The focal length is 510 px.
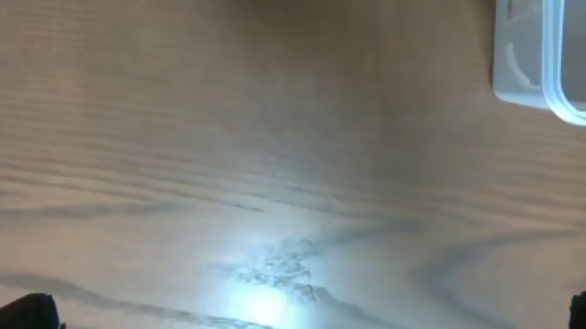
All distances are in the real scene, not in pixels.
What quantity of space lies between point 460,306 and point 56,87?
0.287 meters

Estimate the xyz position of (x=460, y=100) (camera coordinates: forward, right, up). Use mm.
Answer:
(307, 105, 40)

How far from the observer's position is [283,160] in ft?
1.031

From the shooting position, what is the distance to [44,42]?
31.0cm

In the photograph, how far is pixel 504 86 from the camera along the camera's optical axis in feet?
0.959

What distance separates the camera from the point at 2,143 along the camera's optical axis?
0.317 m

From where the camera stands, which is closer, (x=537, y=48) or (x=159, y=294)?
(x=537, y=48)

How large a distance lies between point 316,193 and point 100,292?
0.149 meters

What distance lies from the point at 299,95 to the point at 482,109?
11.5cm

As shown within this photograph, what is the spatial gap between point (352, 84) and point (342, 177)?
0.058 meters

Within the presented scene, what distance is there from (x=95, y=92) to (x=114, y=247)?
0.317 feet

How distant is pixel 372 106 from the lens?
30.9 centimetres

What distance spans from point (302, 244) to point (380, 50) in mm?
130

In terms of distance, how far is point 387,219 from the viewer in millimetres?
317

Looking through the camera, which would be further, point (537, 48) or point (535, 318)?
point (535, 318)

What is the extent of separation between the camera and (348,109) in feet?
1.017

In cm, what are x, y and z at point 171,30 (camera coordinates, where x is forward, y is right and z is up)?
(30.7, -7.3, 8.2)

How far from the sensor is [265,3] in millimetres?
304

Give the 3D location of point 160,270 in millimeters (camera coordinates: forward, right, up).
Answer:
(324, -82, -66)

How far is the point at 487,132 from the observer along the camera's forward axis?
30.9 cm

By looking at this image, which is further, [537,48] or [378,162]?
[378,162]
